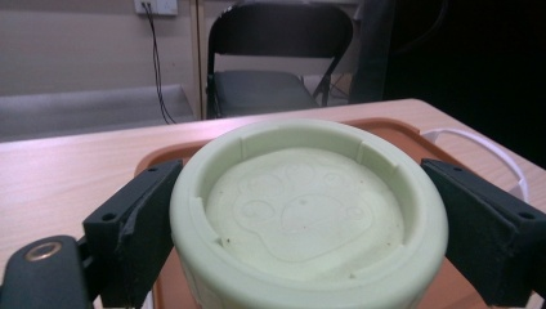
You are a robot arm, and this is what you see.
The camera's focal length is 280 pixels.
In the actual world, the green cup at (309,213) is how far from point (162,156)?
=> 153 mm
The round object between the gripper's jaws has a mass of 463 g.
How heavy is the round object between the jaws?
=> It has a mass of 463 g.
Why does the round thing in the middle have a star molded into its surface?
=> It isn't a star; the shape molded into it is a paw print.
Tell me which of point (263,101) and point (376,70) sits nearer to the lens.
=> point (263,101)
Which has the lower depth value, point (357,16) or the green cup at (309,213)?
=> the green cup at (309,213)
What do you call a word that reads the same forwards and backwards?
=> A word that reads the same in both directions is called a palindrome.
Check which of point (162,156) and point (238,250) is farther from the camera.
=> point (162,156)
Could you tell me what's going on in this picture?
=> A robot gripper's black jaws are on either side of a round pale green cup-like object with a paw print on it, above a brown tray on a wooden table, with a folding chair in the background.
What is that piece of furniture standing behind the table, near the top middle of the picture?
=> a dark folding chair
